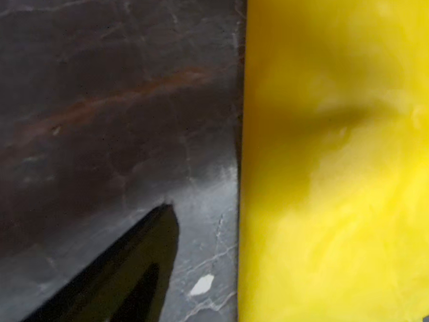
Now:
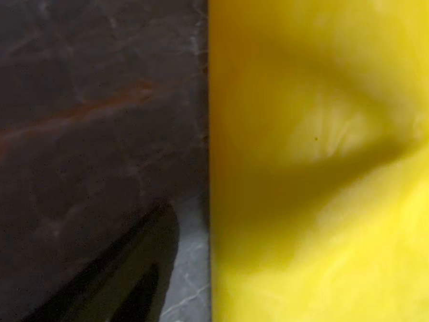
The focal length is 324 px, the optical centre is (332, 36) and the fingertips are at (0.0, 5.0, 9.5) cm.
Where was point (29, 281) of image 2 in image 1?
[100, 222]
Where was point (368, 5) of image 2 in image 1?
[375, 11]
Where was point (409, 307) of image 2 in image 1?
[408, 282]
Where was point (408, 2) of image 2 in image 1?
[408, 9]
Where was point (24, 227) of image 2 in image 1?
[100, 177]
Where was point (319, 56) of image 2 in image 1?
[333, 51]
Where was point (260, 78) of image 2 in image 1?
[286, 67]
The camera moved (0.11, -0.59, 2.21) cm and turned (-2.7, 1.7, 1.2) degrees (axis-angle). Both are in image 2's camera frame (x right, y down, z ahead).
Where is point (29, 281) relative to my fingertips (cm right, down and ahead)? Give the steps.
In image 1: (100, 222)
Lens distortion: small
With the camera's turn undone = (100, 222) rotated by (2.7, -1.7, -1.2) degrees = (95, 211)
Shift in y = 211 - 281 = -70 px
Pixels from centre = 211 - 36 = 175 px
Depth = (focal length * move down - pixels from centre * move ahead) / shift = (324 * (-0.59) - 175 * 2.21) / (-70) = (-191.16 - 386.75) / (-70) = -577.91 / (-70) = 8.3 cm
Right of the camera: about -7.8 cm
Down from the camera: about 5.9 cm
Offset = (right, down, depth) - fingertips = (-7.8, 5.9, 8.3) - (0.0, 5.0, 9.5) = (-7.8, 0.9, -1.2) cm
Between the fingers? no
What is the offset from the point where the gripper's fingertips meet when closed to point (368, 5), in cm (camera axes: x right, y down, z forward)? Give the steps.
In image 1: (375, 11)
Lens distortion: small
With the camera's turn undone = (375, 11) rotated by (2.7, -1.7, -1.2) degrees = (365, -5)
Shift in y = -5 - 5 = -10 px
Pixels from centre = -5 - 36 = -41 px
Depth = (focal length * move down - pixels from centre * move ahead) / shift = (324 * (-0.59) - (-41) * 2.21) / (-10) = (-191.16 - (-90.61)) / (-10) = -100.55 / (-10) = 10.1 cm
Right of the camera = (x - centre x) * depth / focal length = (368 - 332) * 10.1 / 324 = 1.1 cm
Down from the camera = (y - centre y) * depth / focal length = (5 - 36) * 10.1 / 324 = -1.0 cm
Offset = (right, down, depth) - fingertips = (1.1, -1.0, 10.1) - (0.0, 5.0, 9.5) = (1.1, -6.0, 0.6) cm
Between the fingers? no
